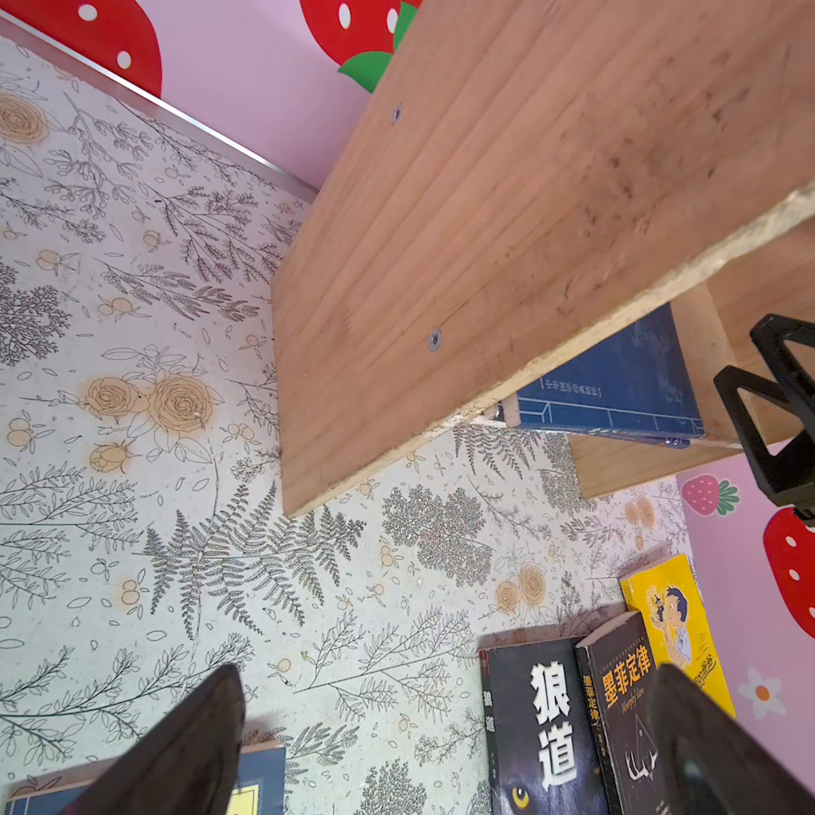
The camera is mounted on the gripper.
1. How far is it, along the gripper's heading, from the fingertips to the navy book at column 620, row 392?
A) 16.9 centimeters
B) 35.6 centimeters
A
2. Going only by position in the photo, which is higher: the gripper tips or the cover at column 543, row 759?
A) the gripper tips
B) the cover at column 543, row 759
A
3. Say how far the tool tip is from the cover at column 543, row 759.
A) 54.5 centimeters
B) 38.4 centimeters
B
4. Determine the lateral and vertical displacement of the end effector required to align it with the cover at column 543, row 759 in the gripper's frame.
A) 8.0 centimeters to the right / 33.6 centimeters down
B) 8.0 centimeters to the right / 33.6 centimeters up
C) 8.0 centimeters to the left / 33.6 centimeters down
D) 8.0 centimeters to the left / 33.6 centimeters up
A
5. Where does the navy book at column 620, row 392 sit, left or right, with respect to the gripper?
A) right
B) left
A
